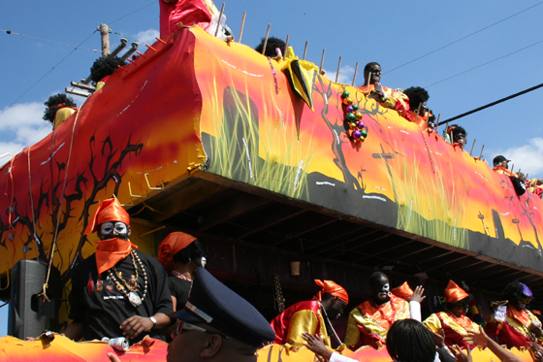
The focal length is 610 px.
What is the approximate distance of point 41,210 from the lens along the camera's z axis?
7.40m

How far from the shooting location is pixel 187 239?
18.3 ft

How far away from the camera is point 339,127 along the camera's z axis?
6952 millimetres

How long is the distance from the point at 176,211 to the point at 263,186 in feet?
3.18

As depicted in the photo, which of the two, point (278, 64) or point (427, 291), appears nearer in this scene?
point (278, 64)

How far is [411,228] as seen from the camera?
24.9 ft

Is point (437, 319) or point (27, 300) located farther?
point (437, 319)

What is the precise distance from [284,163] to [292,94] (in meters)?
0.89

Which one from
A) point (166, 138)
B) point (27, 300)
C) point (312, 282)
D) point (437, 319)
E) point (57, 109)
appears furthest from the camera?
point (57, 109)

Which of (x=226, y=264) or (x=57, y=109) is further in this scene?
(x=57, y=109)

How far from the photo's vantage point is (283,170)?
5.96m

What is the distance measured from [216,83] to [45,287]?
233 centimetres

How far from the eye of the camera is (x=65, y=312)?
657 cm

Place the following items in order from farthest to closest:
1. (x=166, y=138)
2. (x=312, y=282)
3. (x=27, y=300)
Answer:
(x=312, y=282) → (x=166, y=138) → (x=27, y=300)

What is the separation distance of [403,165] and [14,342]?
18.7ft

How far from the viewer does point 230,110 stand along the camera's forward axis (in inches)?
224

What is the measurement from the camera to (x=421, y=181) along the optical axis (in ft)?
26.6

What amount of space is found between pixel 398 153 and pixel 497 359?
9.09ft

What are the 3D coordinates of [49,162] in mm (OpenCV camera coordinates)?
(-2731, -228, 7513)

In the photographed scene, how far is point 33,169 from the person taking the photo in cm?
781

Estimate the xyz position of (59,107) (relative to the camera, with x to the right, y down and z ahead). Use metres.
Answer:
(-3.56, -1.24, 10.23)

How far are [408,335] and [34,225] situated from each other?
535 centimetres

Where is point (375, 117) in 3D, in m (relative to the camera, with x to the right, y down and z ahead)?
(1.34, -0.81, 7.80)
